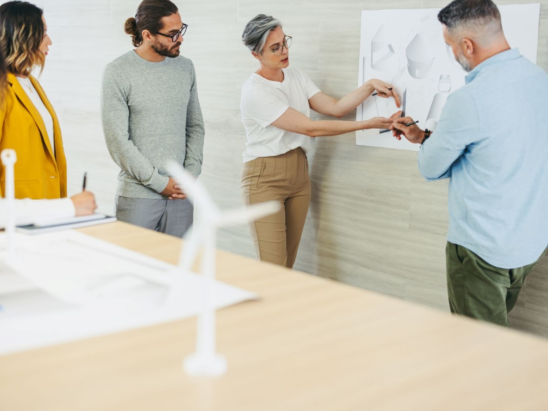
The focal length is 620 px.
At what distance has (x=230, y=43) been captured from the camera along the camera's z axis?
3.84 metres

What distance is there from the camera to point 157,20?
2.93 metres

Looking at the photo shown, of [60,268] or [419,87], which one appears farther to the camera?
[419,87]

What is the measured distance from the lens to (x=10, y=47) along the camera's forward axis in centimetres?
246

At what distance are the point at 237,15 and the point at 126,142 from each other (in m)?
1.30

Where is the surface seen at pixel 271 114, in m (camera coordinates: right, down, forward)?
(-0.01, -0.46, 3.08)

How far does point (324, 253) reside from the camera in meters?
3.61

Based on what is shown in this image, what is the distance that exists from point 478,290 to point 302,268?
157cm

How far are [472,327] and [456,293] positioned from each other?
127cm

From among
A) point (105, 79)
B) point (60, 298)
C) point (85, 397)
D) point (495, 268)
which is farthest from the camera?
point (105, 79)

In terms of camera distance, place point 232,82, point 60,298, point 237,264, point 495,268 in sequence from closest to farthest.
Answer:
point 60,298, point 237,264, point 495,268, point 232,82

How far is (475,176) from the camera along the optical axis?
2.22 metres

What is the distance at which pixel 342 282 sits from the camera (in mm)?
3559

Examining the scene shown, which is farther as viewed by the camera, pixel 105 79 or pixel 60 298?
pixel 105 79

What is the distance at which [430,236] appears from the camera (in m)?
3.11

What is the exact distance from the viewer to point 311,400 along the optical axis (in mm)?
912

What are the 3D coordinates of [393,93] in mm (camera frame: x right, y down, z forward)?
(601, -565, 3097)

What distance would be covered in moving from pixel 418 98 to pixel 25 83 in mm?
1794

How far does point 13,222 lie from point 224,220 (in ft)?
2.73

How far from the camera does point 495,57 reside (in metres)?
2.14

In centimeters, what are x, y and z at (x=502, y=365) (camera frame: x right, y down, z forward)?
(38, 27, 103)

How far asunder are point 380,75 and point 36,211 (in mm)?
1963

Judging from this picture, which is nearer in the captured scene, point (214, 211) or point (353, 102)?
point (214, 211)
